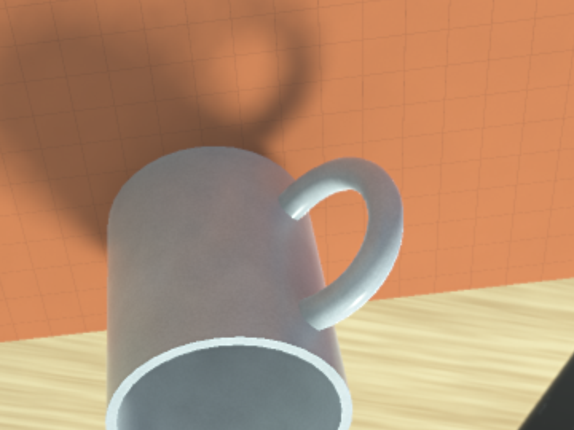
distance from camera to the mug near (233,284)? Measure in cm. -> 28.8
Work out how far the spot at pixel (353,171) is from the camera's viewpoint. Measure in cm. -> 30.7
Which one's nearer, the spot at pixel (222,266) or the spot at pixel (26,414)? -> spot at pixel (222,266)
Find the distance between the spot at pixel (85,166) and the camera. Measure in cm. -> 33.5
How far from the camera would you say the spot at pixel (391,421) is? Measure in cm. -> 44.0
The spot at pixel (267,418) is how far from the camera? Measure in cm. -> 33.3
Measure how far the spot at pixel (267,418) and the mug near (233,284) are from each other. Measure in cm. -> 6.4
